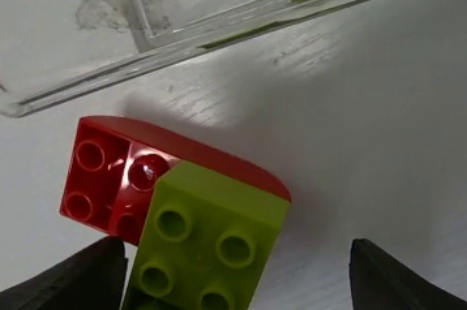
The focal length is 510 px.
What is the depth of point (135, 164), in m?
0.140
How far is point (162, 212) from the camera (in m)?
0.120
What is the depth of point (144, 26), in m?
0.150
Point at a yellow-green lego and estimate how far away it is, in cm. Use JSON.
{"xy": [210, 232], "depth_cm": 12.2}
